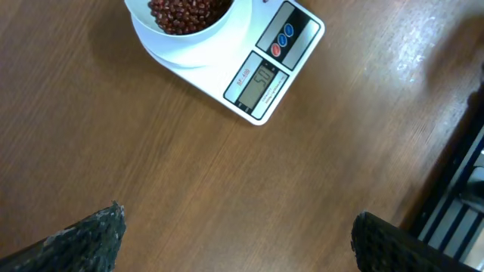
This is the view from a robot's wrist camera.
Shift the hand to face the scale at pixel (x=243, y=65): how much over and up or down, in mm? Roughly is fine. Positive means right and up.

(+1, +19)

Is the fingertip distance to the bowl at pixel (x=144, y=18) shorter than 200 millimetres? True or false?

False.

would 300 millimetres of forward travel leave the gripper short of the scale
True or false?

False.

